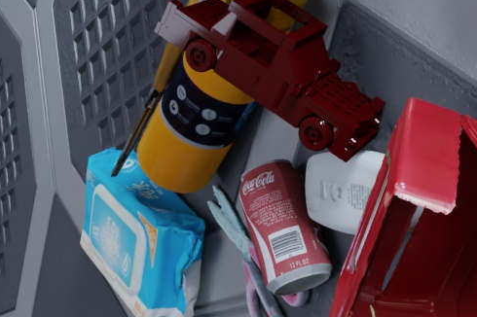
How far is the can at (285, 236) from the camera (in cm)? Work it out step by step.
Edge pixels: (260, 165), (304, 292)
True size ≈ 10.6 cm
Size in pixels = √((304 − 260)² + (292 − 165)²) = 134 px
Focal length ≈ 890 px
Depth = focal length × true size / size in pixels = 890 × 10.6 / 134 = 70.4 cm
